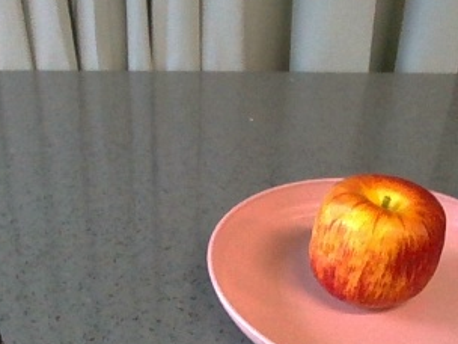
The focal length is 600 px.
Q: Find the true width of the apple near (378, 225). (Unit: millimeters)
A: 66 millimeters
